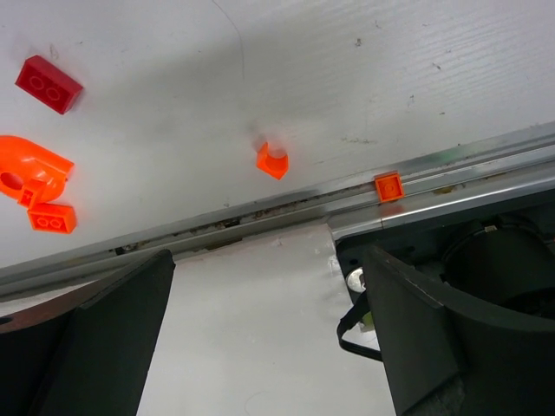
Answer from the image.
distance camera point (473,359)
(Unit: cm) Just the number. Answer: 6.4
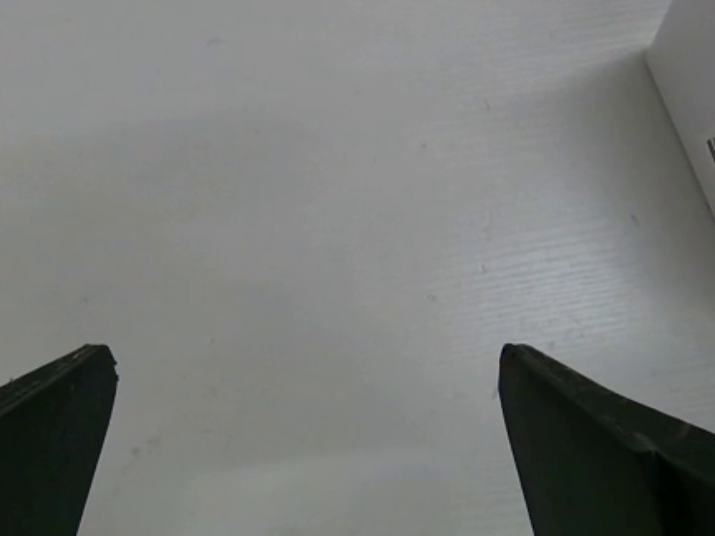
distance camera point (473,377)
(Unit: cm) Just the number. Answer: 26.1
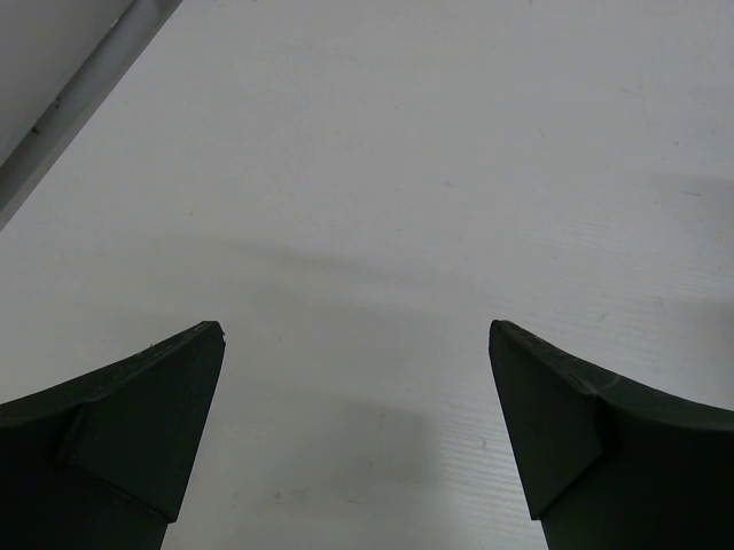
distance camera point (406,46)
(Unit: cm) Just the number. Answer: 34.9
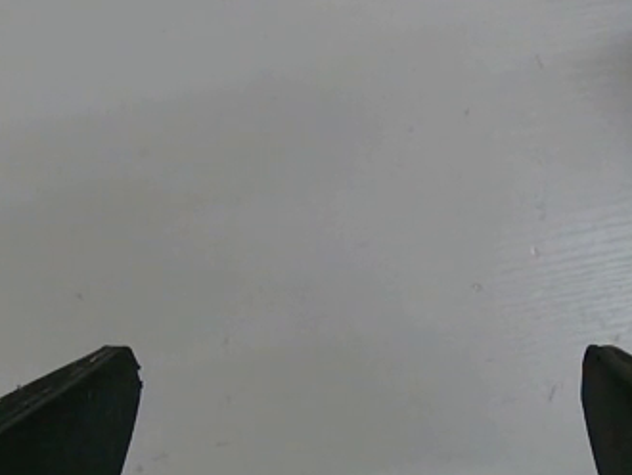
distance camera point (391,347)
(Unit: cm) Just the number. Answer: 26.7
